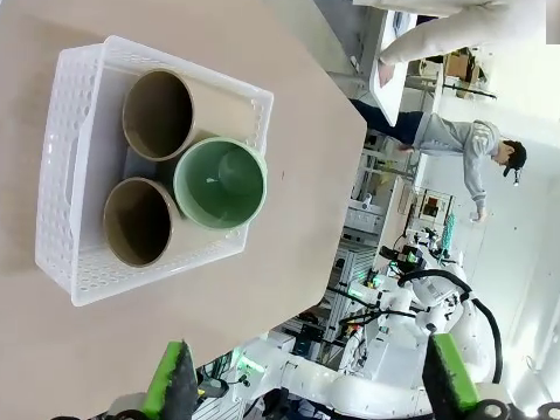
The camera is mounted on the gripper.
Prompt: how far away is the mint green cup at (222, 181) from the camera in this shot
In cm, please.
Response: 41.2

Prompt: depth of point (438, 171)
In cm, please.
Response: 336.7

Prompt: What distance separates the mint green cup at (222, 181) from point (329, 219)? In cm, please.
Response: 72.0

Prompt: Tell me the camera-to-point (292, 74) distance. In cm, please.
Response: 71.1

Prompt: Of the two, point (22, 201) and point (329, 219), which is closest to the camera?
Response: point (22, 201)

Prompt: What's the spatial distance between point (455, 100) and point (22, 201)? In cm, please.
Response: 423.6

